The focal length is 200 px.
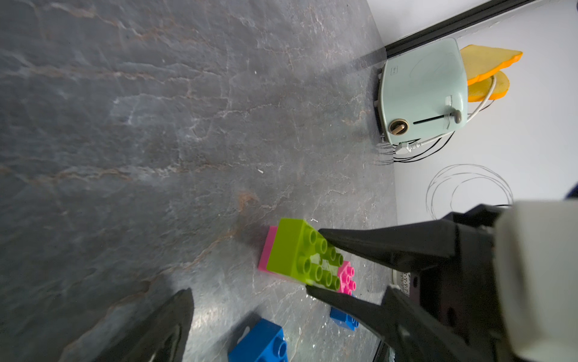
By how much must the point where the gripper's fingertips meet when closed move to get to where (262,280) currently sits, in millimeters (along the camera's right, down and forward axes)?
(-18, 17, 54)

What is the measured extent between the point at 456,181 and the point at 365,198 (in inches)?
16.62

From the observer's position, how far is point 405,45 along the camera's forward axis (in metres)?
0.66

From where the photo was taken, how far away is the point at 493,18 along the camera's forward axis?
1.796 ft

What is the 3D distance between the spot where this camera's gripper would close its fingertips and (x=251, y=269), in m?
0.05

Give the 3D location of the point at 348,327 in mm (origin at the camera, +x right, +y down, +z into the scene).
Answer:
(71, 155, 232)

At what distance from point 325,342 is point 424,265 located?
14.9 centimetres

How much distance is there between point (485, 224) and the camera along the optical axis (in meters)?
0.12

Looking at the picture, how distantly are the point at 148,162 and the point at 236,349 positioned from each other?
114mm

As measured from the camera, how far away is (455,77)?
1.260ft

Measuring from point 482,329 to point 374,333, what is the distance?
0.05 metres

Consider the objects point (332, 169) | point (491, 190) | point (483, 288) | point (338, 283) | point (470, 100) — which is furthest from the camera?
point (491, 190)

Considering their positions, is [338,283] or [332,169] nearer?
[338,283]

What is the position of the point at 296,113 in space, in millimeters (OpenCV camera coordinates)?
(10, -65, 202)

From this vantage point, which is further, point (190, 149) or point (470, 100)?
point (470, 100)

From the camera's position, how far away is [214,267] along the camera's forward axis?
11.9cm

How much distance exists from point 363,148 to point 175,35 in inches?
13.36

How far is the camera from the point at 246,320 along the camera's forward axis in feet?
0.44

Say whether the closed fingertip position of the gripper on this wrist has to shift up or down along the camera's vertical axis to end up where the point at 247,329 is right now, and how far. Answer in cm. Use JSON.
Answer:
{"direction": "down", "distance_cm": 4.2}

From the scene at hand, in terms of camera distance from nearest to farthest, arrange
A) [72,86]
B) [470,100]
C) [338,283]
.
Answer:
[72,86] → [338,283] → [470,100]

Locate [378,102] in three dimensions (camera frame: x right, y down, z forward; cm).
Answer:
(21.0, -17.3, 46.2)

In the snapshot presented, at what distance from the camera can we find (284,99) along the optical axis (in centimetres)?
18.7

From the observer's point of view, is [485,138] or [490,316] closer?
[490,316]

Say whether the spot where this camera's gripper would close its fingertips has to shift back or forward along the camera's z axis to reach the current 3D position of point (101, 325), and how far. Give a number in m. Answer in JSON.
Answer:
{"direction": "back", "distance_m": 0.017}

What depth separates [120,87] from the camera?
8.8cm

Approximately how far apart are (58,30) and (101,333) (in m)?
0.11

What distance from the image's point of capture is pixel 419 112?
16.67 inches
